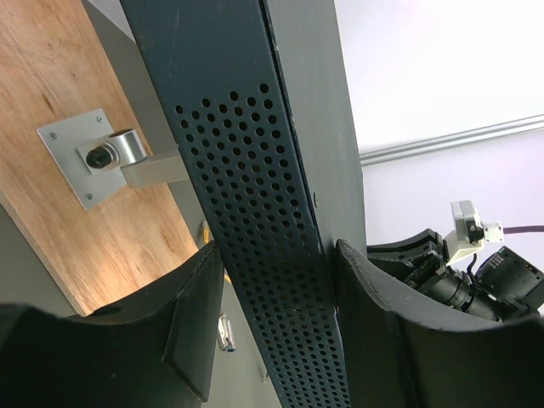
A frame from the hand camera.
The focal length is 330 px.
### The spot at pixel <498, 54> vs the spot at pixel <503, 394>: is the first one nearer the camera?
no

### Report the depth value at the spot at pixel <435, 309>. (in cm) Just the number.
7.2

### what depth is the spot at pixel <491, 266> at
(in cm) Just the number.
41.8

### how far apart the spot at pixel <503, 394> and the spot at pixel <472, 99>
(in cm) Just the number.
100.1

